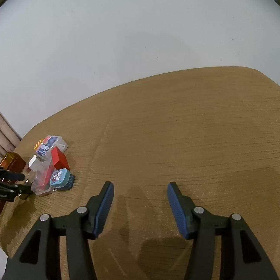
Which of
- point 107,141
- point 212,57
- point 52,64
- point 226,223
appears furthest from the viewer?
point 52,64

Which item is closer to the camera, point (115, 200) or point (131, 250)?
point (131, 250)

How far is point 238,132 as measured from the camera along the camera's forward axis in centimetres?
14.2

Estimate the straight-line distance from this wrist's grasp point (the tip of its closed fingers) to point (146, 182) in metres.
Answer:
0.019

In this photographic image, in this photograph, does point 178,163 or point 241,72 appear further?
point 241,72

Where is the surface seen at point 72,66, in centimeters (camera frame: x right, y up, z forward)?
(-26.9, 29.7, 42.9)

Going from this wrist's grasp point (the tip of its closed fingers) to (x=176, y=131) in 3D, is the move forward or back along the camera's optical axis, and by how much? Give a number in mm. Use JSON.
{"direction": "forward", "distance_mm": 58}

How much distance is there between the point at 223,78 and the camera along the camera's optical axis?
0.834ft

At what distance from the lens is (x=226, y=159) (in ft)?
0.413

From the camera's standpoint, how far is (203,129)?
0.169m

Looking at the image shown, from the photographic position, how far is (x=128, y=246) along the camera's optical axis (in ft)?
0.320

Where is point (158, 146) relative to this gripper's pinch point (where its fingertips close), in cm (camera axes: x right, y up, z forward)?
(2.3, 3.5, 5.1)

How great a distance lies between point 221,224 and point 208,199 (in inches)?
1.90

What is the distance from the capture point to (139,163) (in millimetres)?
168

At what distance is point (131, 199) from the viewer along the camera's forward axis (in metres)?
0.136

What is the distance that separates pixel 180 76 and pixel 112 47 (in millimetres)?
255

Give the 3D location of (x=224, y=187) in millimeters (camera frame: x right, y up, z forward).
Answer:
(84, -46, 106)

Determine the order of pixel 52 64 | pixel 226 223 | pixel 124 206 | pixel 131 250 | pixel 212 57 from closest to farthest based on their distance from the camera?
pixel 226 223 < pixel 131 250 < pixel 124 206 < pixel 212 57 < pixel 52 64

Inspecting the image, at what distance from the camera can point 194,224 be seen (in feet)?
0.211

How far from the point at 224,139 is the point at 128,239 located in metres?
0.161

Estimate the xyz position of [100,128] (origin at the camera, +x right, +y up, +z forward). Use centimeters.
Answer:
(-8.2, 2.5, 26.9)

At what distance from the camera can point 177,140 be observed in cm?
17.2

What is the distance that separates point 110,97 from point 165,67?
21.5 cm

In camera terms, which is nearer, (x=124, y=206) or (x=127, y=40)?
(x=124, y=206)

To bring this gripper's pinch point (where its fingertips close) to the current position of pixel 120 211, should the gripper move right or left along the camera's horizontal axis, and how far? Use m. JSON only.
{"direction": "left", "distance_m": 0.023}

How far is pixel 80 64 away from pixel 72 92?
144 mm

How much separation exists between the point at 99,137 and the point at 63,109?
1.472 ft
